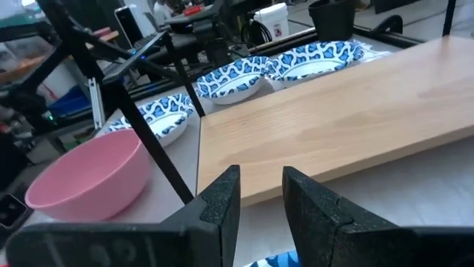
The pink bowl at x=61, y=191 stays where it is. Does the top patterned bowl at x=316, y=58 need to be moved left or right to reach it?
left

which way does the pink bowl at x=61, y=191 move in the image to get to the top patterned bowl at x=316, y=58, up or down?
up

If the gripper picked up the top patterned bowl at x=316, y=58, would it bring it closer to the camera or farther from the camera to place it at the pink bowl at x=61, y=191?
closer

